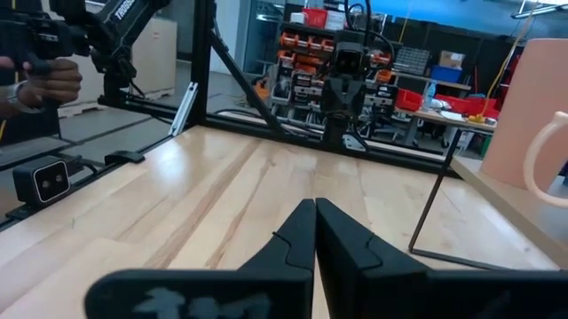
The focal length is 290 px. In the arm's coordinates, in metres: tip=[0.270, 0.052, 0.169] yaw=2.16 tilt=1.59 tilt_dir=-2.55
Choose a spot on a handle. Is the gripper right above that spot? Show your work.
Handle: pixel (543, 137)
Going straight down, the gripper lands: below the image
Gap right in the image ~ 0.152 m
Gap up in the image ~ 0.080 m
Image right, in the arm's axes = (cos(yaw), sin(yaw)) = (cos(2.16), sin(2.16)) = (-0.556, 0.831)
Image up, in the arm's axes = (-sin(yaw), cos(yaw)) = (-0.831, -0.556)
Move = gap right * image right + gap up * image up = 0.152 * (-0.556, 0.831) + 0.080 * (-0.831, -0.556) = (-0.151, 0.082) m
Goal = tip + move = (0.270, 0.052) + (-0.151, 0.082) = (0.119, 0.134) m
Distance to move = sqrt((-0.151)**2 + 0.082**2) = 0.172 m
Lined up (within 0.02 m)? 0.172 >= 0.02, so no
